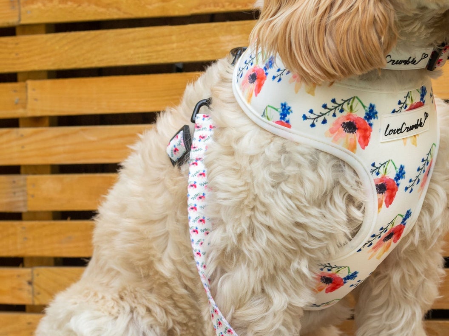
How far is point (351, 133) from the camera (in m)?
1.169
